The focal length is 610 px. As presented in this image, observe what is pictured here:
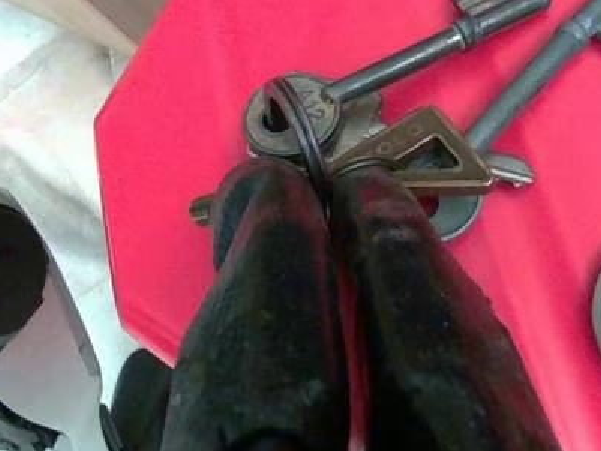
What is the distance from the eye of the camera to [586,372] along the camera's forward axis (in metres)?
0.10

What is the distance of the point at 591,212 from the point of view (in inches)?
4.20

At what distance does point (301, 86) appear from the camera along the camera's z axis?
0.388 ft

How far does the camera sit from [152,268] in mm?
145

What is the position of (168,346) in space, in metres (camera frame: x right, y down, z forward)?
(-0.031, 0.029, 0.144)

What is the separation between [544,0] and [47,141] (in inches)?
28.40

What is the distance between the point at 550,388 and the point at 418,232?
5.0 centimetres

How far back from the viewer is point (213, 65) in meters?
0.15

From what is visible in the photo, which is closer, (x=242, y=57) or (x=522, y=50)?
(x=522, y=50)

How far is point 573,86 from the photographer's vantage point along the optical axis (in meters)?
0.11

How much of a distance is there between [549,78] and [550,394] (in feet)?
0.19

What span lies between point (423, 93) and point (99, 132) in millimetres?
80

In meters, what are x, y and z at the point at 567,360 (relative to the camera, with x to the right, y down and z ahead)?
(0.046, 0.023, 0.105)

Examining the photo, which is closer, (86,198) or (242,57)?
(242,57)

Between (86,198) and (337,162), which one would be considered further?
(86,198)

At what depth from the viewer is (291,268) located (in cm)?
6.4

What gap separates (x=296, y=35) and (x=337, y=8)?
0.01 meters

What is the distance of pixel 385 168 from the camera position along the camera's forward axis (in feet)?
0.34

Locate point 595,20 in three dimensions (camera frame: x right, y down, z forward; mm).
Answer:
(56, -39, 113)

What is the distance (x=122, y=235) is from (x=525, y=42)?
0.10m

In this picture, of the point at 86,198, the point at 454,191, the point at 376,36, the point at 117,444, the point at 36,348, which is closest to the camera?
the point at 454,191

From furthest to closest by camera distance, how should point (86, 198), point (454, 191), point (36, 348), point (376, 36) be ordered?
1. point (86, 198)
2. point (36, 348)
3. point (376, 36)
4. point (454, 191)

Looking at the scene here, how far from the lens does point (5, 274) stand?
1.157 feet
